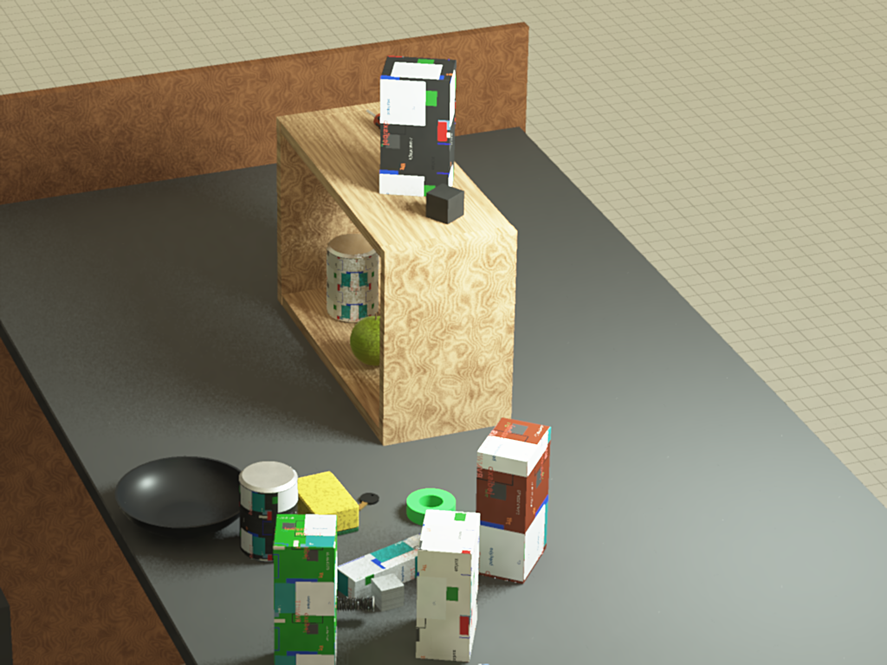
Does the gap between the lens and the sponge at 327,500 exceed 2.3 metres?
Options: No | Yes
=> Yes
How far away does the block at 387,592 sit from the point where this was shot?
Options: 0.94 metres | 4.08 metres | 2.50 metres | 1.54 metres
=> 4.08 metres
Tell me the distance from the camera to the point at 220,590.
Options: 2.30 metres | 4.12 metres | 1.28 metres | 7.39 metres
=> 4.12 metres
I'd like the distance from the camera to the can at 262,505.
Options: 12.38 metres | 4.14 metres | 7.16 metres
=> 4.14 metres
The point at 685,381 from the sponge at 327,500, distance?
Options: 0.63 metres | 1.24 metres
=> 0.63 metres
Say the depth of the point at 685,381.
Options: 4.61 metres | 2.78 metres | 7.66 metres
=> 4.61 metres
